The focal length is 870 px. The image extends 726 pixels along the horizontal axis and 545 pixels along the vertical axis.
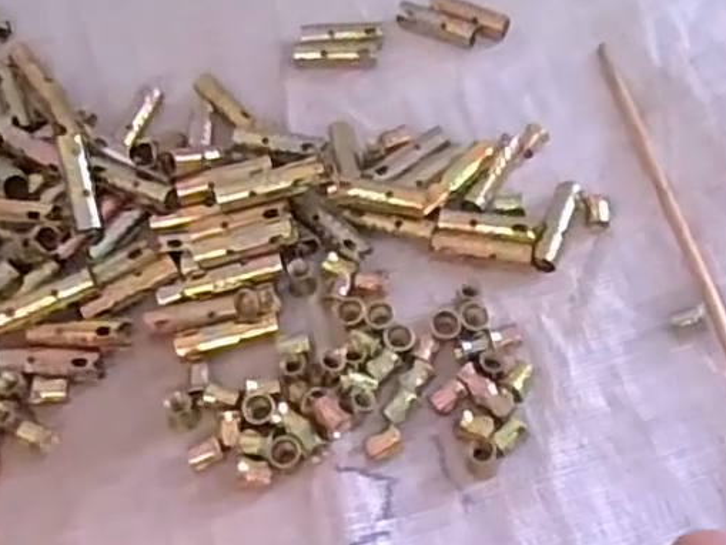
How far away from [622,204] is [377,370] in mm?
127

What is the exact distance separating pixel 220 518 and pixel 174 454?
3.0 cm

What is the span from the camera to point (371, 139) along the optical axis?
1.258 feet

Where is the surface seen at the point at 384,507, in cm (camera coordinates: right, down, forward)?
(0.8, 8.2, 30.7)

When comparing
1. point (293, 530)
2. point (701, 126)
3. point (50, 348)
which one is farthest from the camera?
point (701, 126)

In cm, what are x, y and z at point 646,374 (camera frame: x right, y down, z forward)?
(10.5, 3.8, 32.0)

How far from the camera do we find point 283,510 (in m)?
0.307

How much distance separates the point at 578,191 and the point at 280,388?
0.482 ft

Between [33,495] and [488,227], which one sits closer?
[33,495]

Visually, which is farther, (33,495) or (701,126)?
(701,126)

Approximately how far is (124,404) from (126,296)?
4.5 cm

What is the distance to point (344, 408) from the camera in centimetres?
31.7

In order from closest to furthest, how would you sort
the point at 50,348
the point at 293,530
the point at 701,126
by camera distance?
the point at 293,530 < the point at 50,348 < the point at 701,126

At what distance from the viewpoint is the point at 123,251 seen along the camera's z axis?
1.171ft

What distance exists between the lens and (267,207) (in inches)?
13.68

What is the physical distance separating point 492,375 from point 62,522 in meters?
0.162

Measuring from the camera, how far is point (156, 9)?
44.1cm

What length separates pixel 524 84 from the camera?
1.321 feet

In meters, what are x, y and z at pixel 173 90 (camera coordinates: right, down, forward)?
(-0.090, -0.087, 0.412)

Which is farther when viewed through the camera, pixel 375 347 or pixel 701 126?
pixel 701 126

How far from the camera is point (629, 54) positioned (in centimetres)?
39.9

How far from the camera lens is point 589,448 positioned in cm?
31.1

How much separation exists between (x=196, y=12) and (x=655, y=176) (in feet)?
0.787
